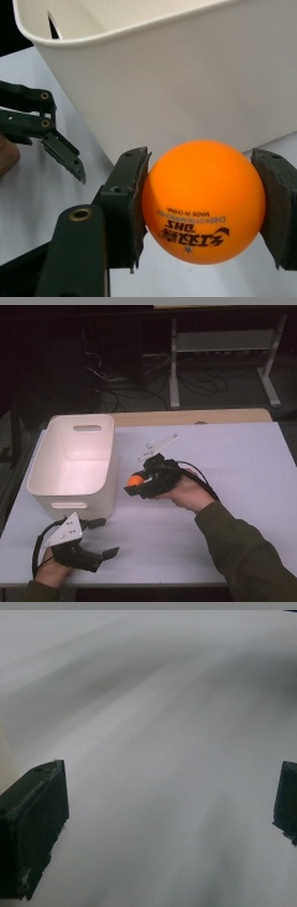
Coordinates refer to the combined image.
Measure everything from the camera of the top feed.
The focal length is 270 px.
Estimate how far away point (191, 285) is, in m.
0.188
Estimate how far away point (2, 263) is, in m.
0.214
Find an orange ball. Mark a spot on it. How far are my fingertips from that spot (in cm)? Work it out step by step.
Where the fingertips would meet: at (194, 164), depth ≈ 11.2 cm
Orange ball: at (203, 201), depth ≈ 6.5 cm
Forward = object depth - fingertip depth = 6.5 - 11.2 = -4.7 cm
Right of the fingertips ≈ -0.1 cm
Down from the fingertips ≈ 0.6 cm
Total distance = √(forward² + right² + down²) = √((-4.7)² + (-0.1)² + 0.6²) = 4.7 cm
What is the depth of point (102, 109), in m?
0.144
